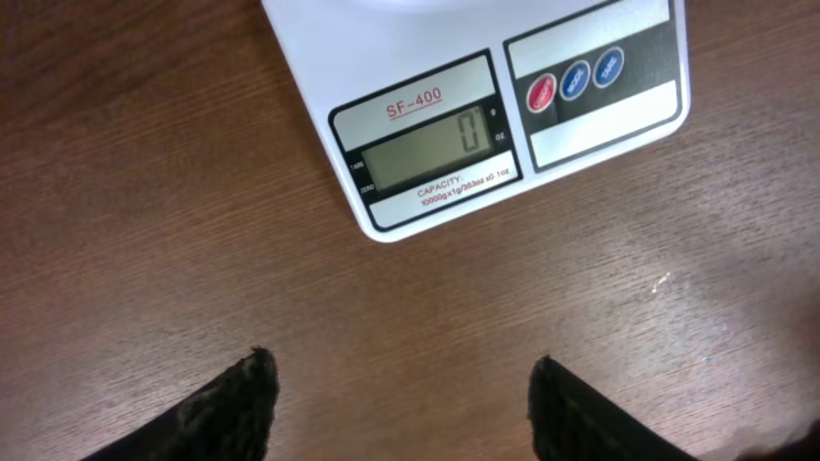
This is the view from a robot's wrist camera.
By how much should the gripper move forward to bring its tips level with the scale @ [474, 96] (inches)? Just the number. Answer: 4.0
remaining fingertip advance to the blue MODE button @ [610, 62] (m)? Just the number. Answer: 0.108
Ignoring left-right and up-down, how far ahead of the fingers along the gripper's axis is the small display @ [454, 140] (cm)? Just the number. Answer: 9.9
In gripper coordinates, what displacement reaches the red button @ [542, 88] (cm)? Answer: 5.4 right, 5.0 up, 10.4 forward
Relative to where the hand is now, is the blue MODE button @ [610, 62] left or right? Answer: right
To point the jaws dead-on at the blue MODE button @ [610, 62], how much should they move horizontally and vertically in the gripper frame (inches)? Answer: 3.2 right, 2.4 up
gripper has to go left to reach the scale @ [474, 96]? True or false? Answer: false
